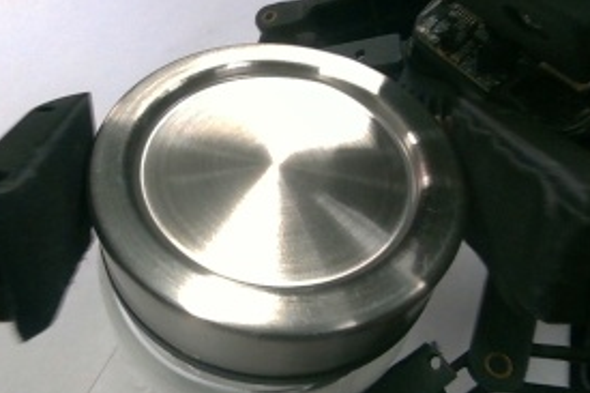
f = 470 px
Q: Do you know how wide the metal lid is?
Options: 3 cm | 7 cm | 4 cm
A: 7 cm
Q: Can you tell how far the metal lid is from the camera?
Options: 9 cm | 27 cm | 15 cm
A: 9 cm
